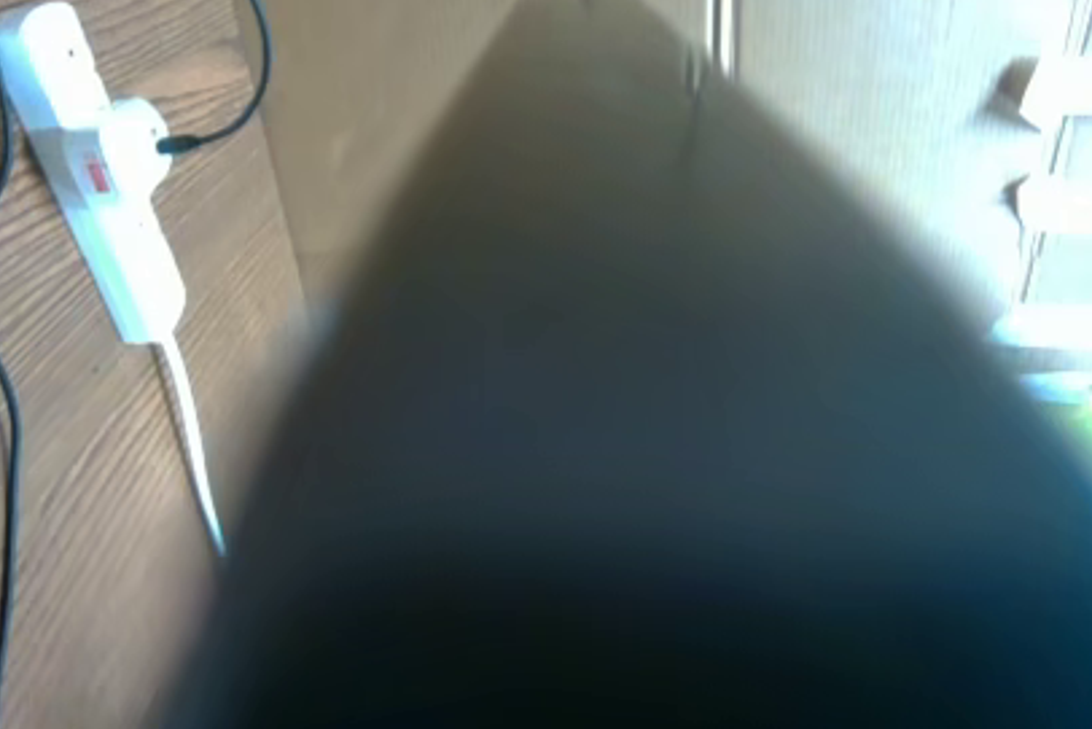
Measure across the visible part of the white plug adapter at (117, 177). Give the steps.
Actual span ≈ 20.1 cm
Edge pixels: (37, 5), (181, 312)
Span in pixels = √((181 − 37)² + (312 − 5)²) = 339 px
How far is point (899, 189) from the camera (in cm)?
83.8
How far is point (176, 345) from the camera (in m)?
0.628
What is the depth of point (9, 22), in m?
0.455
